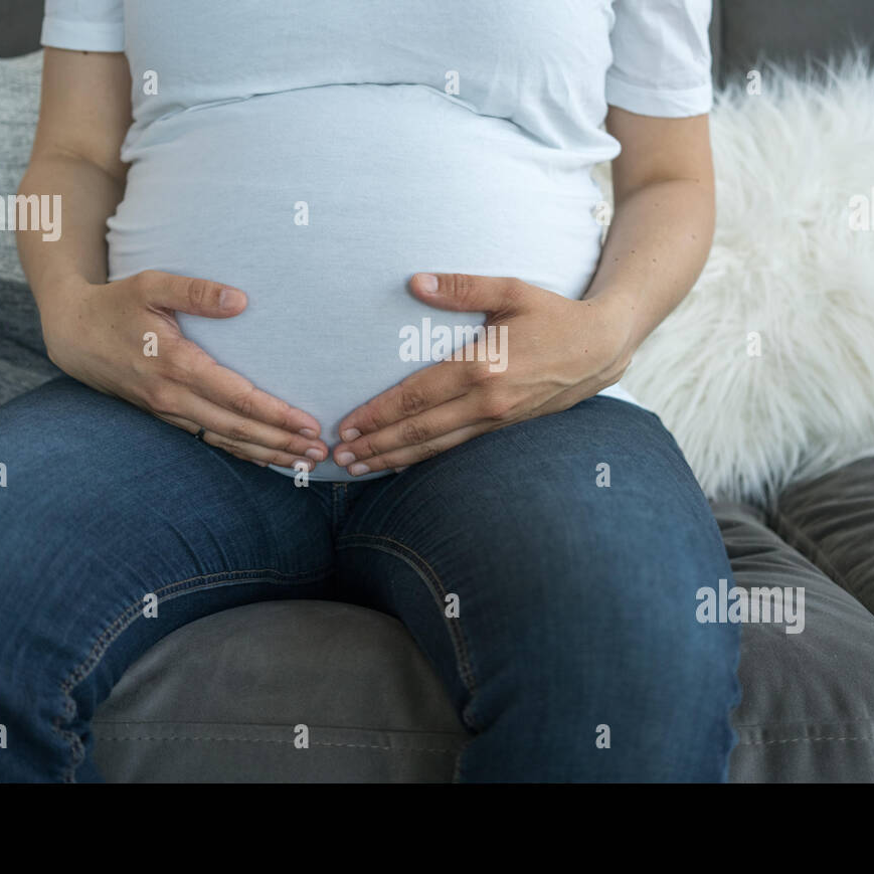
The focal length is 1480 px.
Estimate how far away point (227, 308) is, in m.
0.999
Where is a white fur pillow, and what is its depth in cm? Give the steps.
Position in the image: (831, 295)
Opposite edges: (811, 476), (858, 55)
Apparent size = √((858 - 811)² + (476 - 55)²) = 424 px
Real size ≈ 40.0 cm
Depth = focal length · real size / apparent size = 1480 · 40.0 / 424 = 139.6 cm
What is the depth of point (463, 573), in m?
0.912
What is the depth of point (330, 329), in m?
1.006
